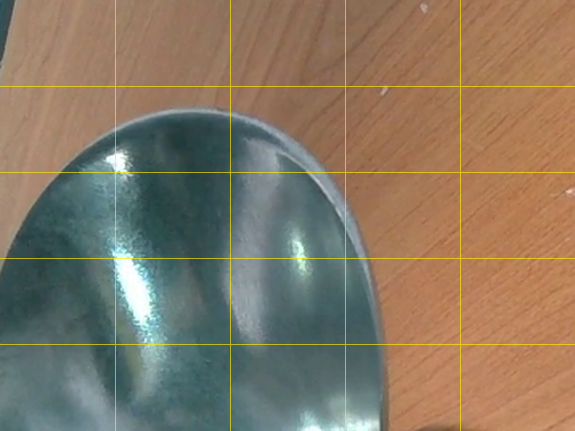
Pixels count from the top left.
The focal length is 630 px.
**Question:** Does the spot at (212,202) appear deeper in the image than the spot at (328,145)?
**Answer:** No

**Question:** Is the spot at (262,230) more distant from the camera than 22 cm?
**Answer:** No

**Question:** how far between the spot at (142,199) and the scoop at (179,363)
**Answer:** 3.8 cm

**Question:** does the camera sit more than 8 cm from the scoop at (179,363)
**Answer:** Yes

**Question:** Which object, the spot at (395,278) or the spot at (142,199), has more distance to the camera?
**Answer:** The spot at (395,278)

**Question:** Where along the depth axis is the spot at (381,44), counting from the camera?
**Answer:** 24.3 cm

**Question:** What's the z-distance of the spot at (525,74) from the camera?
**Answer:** 20.4 cm

